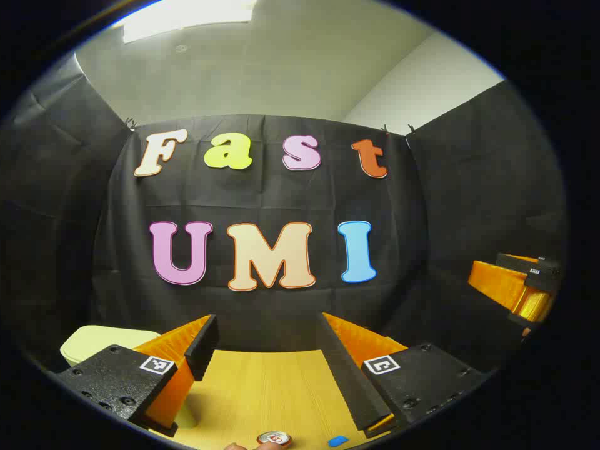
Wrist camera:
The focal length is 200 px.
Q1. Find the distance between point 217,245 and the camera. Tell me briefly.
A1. Roughly 73.3 cm from the viewpoint.

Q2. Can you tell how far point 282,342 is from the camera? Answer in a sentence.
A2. I'd estimate 72.3 cm.

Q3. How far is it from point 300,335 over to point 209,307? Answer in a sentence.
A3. I get 41.6 cm.

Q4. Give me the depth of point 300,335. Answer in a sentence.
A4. That's 73.8 cm.

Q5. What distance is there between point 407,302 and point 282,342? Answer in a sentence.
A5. They're about 56.1 cm apart.

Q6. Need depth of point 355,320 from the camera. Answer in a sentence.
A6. The camera is 69.3 cm from point 355,320.

